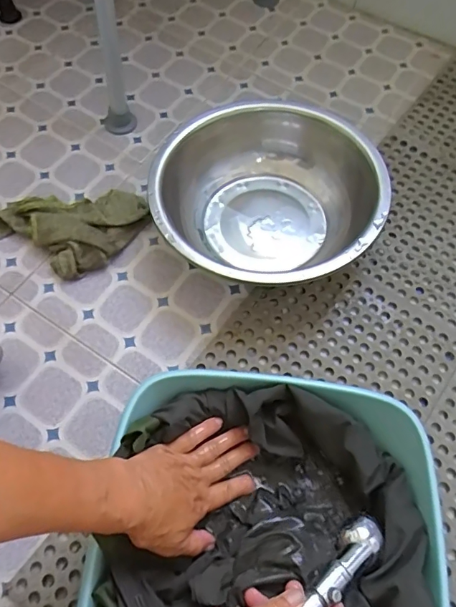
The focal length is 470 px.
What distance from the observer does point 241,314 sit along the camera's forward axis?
2.210ft

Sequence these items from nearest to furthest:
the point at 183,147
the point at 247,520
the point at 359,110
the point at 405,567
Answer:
the point at 405,567, the point at 247,520, the point at 183,147, the point at 359,110

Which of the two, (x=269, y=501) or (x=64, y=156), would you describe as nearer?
(x=269, y=501)

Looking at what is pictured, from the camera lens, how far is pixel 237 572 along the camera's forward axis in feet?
1.426

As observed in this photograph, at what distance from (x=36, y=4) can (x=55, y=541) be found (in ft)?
3.500

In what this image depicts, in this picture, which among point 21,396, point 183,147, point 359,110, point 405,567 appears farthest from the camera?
point 359,110

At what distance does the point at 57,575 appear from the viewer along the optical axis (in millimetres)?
517

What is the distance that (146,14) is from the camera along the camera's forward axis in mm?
1018

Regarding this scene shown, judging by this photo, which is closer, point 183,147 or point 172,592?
point 172,592

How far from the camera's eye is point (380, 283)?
708 millimetres

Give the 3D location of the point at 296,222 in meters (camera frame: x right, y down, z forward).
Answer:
(0.109, -0.129, 0.748)

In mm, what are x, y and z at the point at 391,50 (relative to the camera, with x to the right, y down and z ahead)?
(346, -538, 1000)

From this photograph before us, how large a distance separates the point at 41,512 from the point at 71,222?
46.9 cm

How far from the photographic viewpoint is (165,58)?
949 millimetres

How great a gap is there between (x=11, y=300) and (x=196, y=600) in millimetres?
471

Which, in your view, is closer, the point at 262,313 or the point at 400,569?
the point at 400,569

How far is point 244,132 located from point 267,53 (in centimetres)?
34.2

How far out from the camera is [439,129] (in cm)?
87.3

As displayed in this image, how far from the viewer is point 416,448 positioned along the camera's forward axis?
47.7 cm

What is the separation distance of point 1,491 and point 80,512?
0.073 meters

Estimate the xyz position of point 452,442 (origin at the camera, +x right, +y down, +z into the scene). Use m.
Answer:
(0.287, 0.178, 0.604)

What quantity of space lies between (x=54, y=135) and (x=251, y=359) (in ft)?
1.760

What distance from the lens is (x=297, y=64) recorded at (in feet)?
3.151
